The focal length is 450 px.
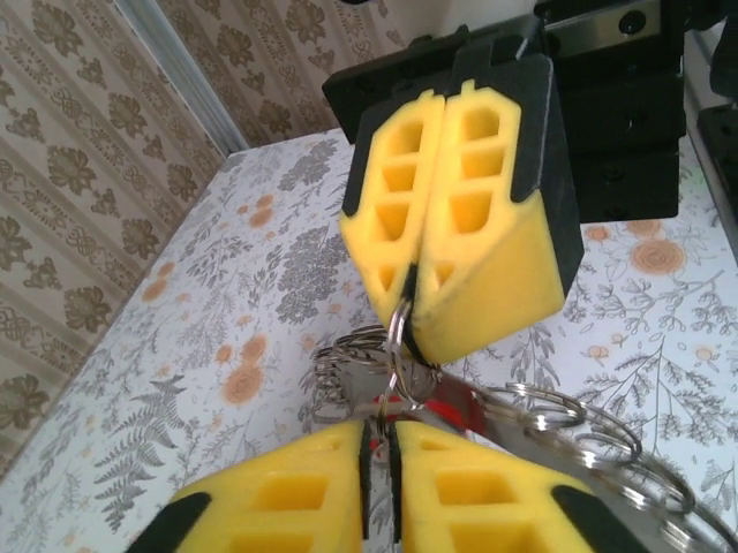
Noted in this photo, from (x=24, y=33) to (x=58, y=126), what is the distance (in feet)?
0.381

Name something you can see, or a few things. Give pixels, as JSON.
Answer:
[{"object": "red key", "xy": [452, 406]}]

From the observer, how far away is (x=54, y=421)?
523 mm

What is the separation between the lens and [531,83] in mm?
101

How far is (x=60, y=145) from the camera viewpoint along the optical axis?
0.611 m

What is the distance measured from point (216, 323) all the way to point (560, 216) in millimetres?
493

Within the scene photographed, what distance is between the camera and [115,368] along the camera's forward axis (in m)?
0.547

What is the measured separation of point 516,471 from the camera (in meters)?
0.069

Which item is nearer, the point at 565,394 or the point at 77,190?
the point at 565,394

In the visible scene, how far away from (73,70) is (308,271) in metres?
0.465

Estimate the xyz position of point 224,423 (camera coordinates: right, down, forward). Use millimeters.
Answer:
(-143, 140, 429)

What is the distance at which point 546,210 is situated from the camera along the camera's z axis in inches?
3.65

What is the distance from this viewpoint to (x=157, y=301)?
61.4cm

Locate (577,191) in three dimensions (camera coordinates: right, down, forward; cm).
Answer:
(6.5, -2.7, 14.3)

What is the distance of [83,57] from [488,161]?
0.768 meters

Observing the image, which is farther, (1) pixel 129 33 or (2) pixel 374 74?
(1) pixel 129 33

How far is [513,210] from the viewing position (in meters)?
0.091

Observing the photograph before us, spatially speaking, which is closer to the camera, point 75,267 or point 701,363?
point 701,363
